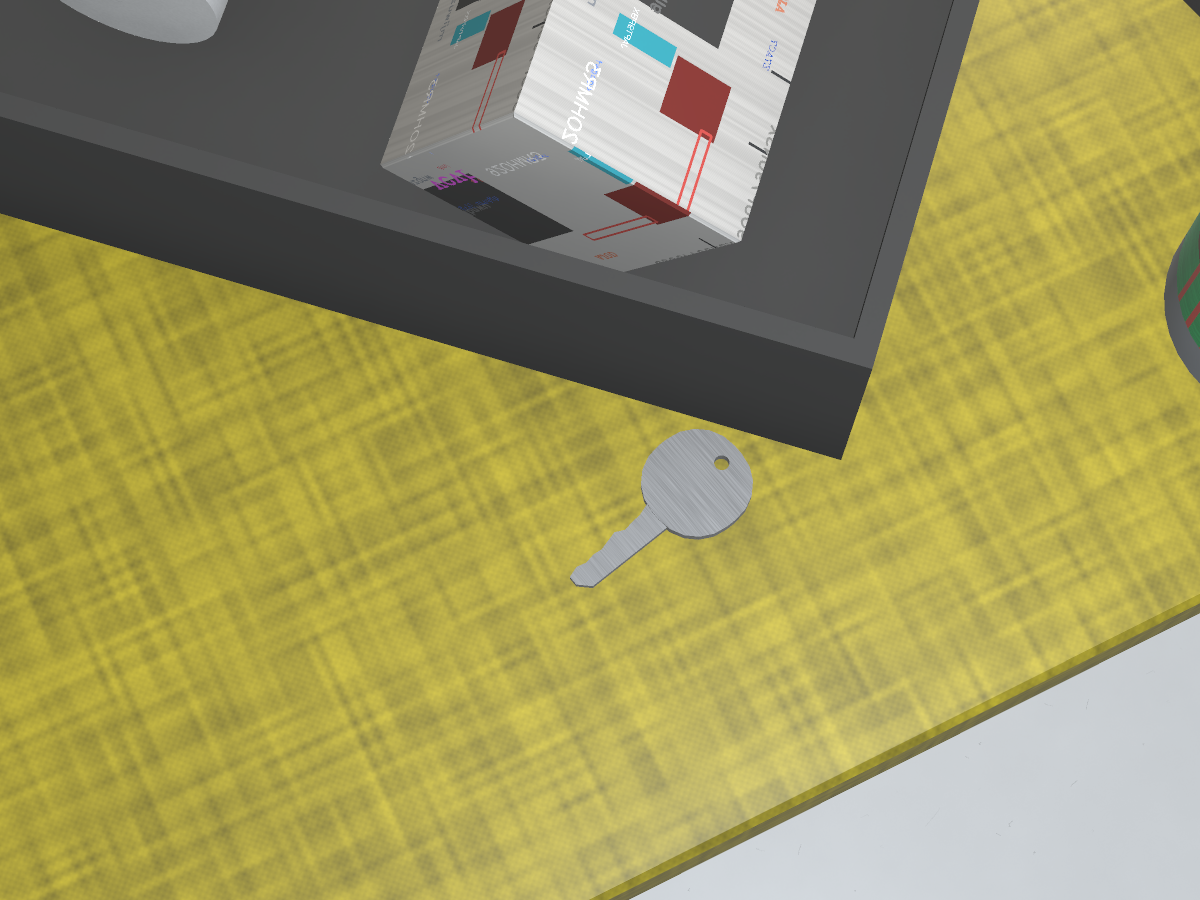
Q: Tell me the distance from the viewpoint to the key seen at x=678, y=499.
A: 61.3 cm
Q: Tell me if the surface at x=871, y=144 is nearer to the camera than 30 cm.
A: no
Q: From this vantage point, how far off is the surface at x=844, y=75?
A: 64.7 cm
